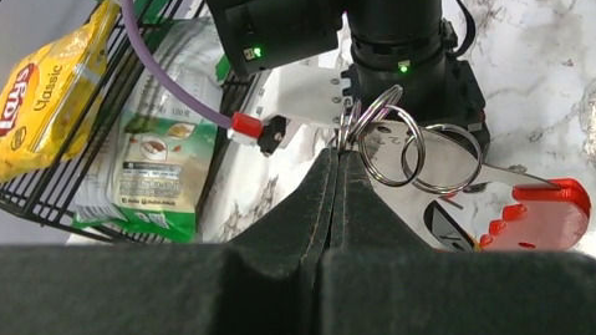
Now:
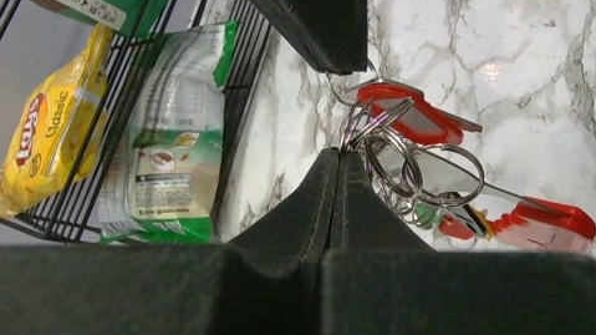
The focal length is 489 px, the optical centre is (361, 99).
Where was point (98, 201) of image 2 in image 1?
[81, 184]
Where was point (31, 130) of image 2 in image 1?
[17, 100]
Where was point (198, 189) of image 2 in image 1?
[187, 183]
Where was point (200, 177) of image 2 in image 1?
[191, 171]
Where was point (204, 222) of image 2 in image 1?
[189, 217]
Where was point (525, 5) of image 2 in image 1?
[544, 41]
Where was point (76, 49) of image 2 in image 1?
[74, 23]
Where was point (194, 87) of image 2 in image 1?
[195, 78]
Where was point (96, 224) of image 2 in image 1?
[72, 208]
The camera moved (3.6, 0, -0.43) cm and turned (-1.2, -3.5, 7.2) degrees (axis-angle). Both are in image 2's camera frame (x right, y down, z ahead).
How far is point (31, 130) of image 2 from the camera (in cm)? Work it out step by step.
Same point in image 1: (17, 100)
Lens distortion: small
With the camera's turn undone = (17, 100) rotated by (1.2, 3.5, -7.2) degrees = (62, 130)
Parallax in x = 62 - 31 = 31 px
Pixels from centre = 62 - 361 = -299 px
Depth = (focal length * move right - pixels from centre * move ahead) / parallax = (489 * 3.6 - (-299) * (-0.43)) / 31 = (1760.4 - 128.57) / 31 = 1631.83 / 31 = 52.6 cm
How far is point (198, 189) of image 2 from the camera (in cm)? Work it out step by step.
Same point in image 1: (187, 183)
Lens distortion: small
With the camera's turn undone = (187, 183) rotated by (1.2, 3.5, -7.2) degrees = (231, 190)
Parallax in x = 231 - 198 = 33 px
Pixels from centre = 231 - 361 = -130 px
Depth = (focal length * move right - pixels from centre * move ahead) / parallax = (489 * 3.6 - (-130) * (-0.43)) / 33 = (1760.4 - 55.9) / 33 = 1704.5 / 33 = 51.7 cm
